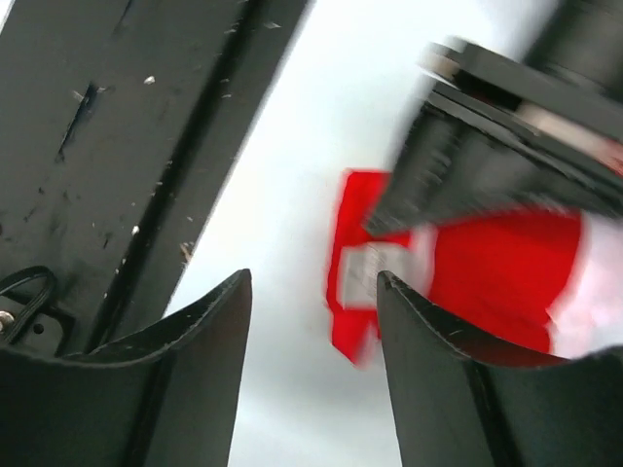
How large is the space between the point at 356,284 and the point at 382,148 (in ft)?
0.29

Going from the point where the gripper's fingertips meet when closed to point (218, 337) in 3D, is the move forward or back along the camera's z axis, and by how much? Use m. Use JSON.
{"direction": "back", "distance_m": 0.050}

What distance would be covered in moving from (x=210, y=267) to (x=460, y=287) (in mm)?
149

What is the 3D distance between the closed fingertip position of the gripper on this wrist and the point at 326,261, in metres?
0.09

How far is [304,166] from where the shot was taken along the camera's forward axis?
23.7 centimetres

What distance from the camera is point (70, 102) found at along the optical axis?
0.737 ft

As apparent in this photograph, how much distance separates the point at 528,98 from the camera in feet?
0.47

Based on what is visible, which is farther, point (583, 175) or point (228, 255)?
point (228, 255)

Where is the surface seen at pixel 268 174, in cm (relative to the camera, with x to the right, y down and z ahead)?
(-3.0, -3.8, 23.7)

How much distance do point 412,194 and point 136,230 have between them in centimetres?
16.4

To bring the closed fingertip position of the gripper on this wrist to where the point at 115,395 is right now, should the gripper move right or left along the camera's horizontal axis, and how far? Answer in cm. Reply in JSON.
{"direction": "left", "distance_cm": 2.5}

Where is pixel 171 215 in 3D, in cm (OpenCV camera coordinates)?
(-9.1, -1.3, 24.1)

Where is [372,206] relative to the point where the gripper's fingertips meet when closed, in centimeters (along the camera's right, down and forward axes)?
(3.3, -3.3, 6.6)

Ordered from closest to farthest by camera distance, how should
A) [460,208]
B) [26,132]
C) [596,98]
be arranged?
[596,98] → [460,208] → [26,132]

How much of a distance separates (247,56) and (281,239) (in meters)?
0.12

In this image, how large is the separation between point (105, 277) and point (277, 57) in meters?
0.17

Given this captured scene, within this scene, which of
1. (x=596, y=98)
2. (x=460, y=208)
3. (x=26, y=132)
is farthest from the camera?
(x=26, y=132)

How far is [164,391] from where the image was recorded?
0.07m

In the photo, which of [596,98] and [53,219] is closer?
[596,98]

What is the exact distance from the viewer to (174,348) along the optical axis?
7.5 centimetres

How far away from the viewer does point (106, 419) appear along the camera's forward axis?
54mm

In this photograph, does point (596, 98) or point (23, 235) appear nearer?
point (596, 98)

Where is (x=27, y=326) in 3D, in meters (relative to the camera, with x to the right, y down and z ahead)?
(-0.168, 0.053, 0.220)

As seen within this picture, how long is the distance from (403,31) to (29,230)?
0.26 metres

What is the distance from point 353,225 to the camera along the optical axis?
0.23 m

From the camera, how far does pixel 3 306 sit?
0.22 meters

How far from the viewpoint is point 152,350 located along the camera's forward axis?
0.244ft
